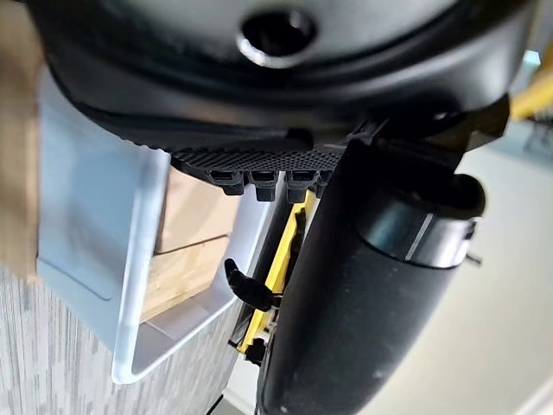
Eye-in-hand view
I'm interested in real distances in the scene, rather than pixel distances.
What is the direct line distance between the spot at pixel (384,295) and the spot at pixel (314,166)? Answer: 5cm
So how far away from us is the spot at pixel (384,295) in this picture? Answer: 6cm
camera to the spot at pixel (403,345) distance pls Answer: 7cm
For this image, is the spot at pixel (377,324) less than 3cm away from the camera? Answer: no
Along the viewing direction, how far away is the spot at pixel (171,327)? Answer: 61cm
